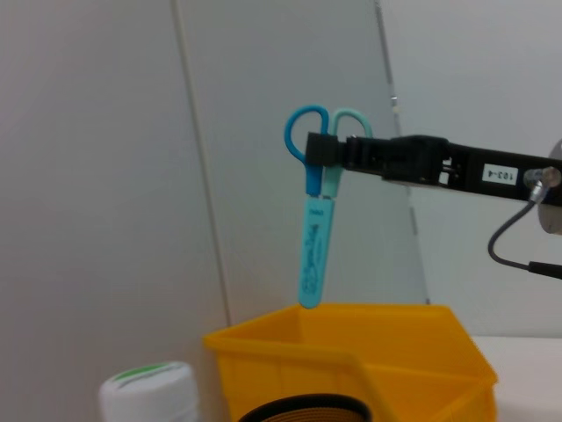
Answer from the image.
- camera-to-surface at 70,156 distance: 44.3 centimetres.
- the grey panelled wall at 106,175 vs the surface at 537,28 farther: The surface at 537,28.
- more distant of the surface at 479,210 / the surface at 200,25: The surface at 479,210.
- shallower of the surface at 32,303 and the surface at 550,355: The surface at 32,303.
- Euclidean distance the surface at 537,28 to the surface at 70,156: 60.8 centimetres.
